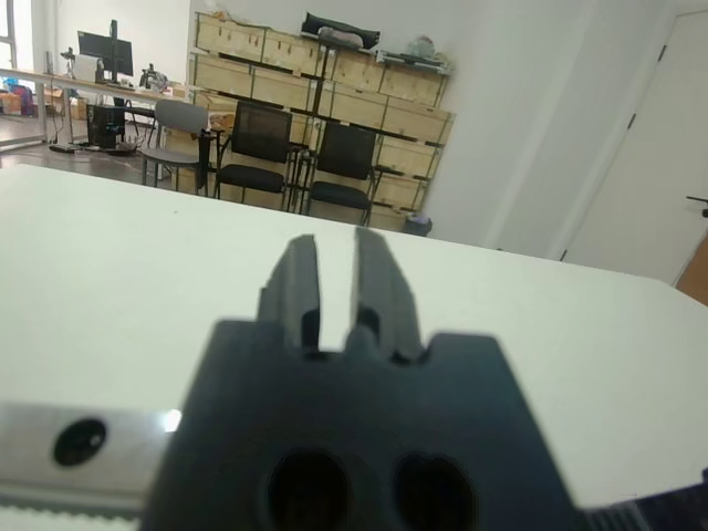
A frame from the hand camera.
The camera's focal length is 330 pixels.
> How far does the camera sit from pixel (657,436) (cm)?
29.2 cm
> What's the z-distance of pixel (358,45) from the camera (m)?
2.585 m
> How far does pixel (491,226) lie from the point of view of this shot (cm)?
287.1 cm
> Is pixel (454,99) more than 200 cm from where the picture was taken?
yep
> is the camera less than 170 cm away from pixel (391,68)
nope
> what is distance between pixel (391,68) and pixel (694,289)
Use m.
2.508 m
